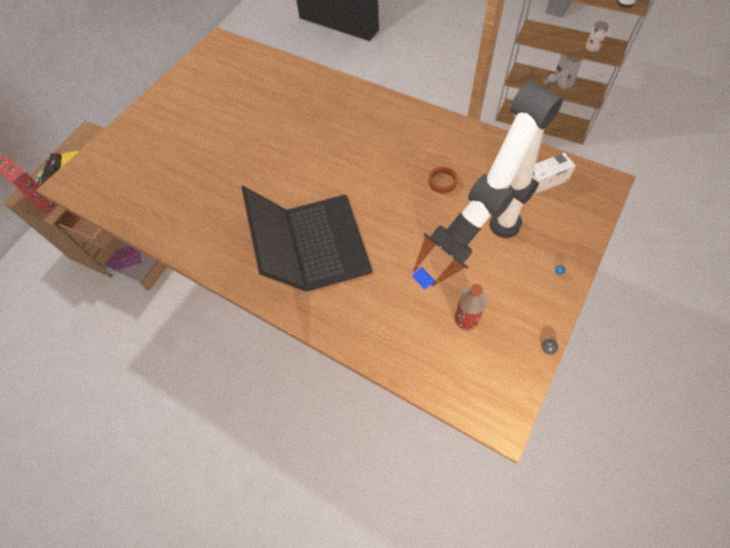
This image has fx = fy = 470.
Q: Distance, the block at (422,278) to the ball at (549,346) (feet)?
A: I'd say 1.3 ft.
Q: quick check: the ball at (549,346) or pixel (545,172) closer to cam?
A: The ball at (549,346) is nearer.
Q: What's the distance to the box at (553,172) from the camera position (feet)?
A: Approximately 4.8 ft.
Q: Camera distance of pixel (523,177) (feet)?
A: 4.0 ft.
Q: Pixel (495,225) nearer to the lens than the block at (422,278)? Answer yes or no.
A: no
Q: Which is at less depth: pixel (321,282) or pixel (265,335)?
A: Pixel (321,282) is closest.
